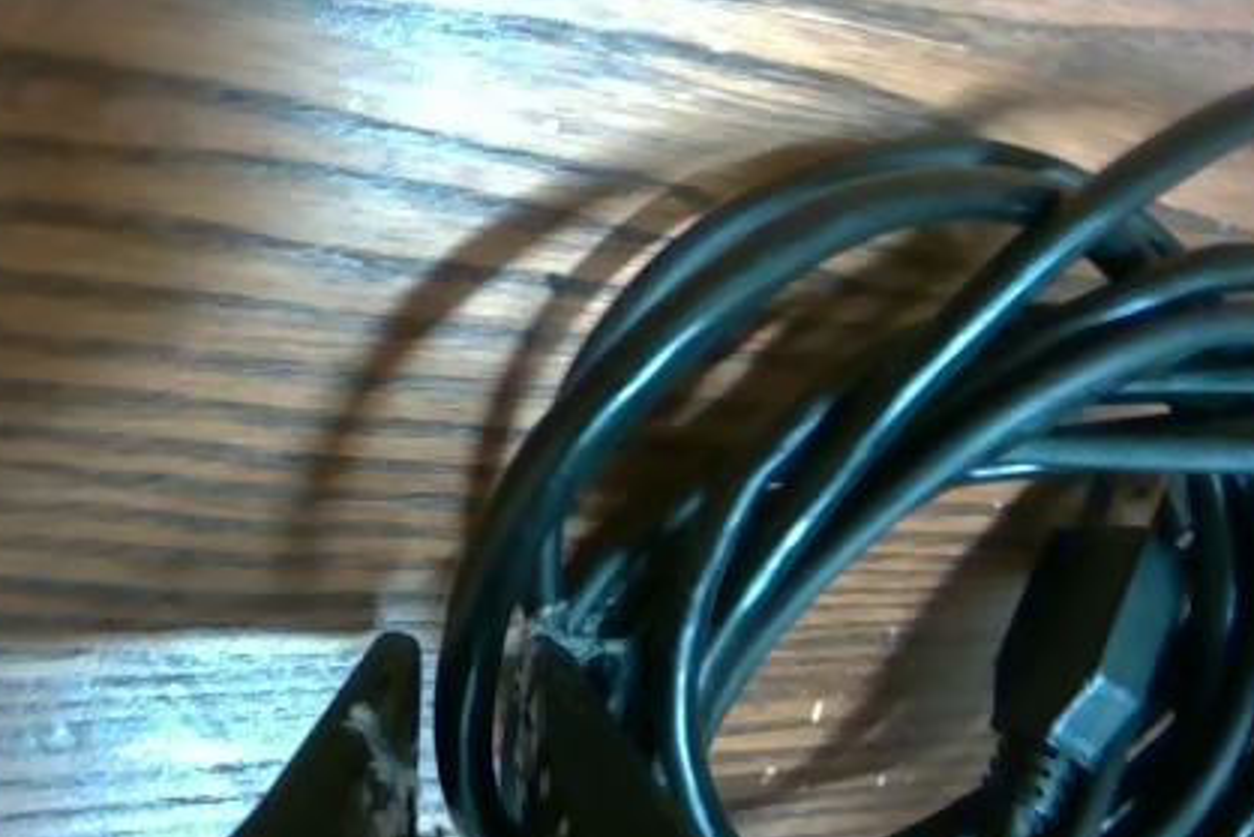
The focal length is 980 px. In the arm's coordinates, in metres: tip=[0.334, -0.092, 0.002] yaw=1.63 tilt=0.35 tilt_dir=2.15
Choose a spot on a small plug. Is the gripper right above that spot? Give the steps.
Small plug: pixel (1099, 610)
Where the gripper would land: (469, 675)
Gap right in the picture ≈ 0.078 m
Gap up in the picture ≈ -0.003 m
Picture right, in the arm's axes = (cos(yaw), sin(yaw)) = (cos(1.63), sin(1.63)) = (-0.059, 0.998)
Picture up, in the arm's axes = (-sin(yaw), cos(yaw)) = (-0.998, -0.059)
Move = gap right · picture right + gap up · picture up = 0.078 · (-0.059, 0.998) + (-0.003) · (-0.998, -0.059) = (-0.002, 0.078) m
Target = tip + move = (0.334, -0.092) + (-0.002, 0.078) = (0.332, -0.014) m
Length of the move = √((-0.002)² + 0.078²) = 0.078 m
Lined up (within 0.02 m)? 0.078 ≥ 0.02, so no
